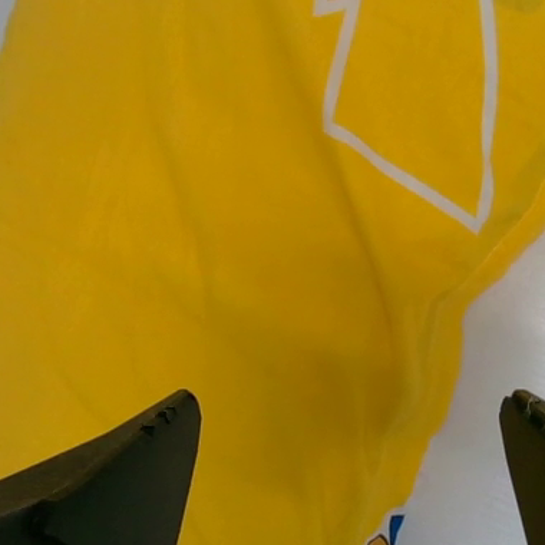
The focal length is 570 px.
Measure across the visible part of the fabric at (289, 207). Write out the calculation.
Real size ≈ 32.3 cm
Opposite edges: (7, 31), (462, 316)
Apparent size = sqrt((462 - 7)^2 + (316 - 31)^2) = 537 px
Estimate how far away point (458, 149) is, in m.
0.268
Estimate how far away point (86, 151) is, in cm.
32.4
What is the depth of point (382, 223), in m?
0.269
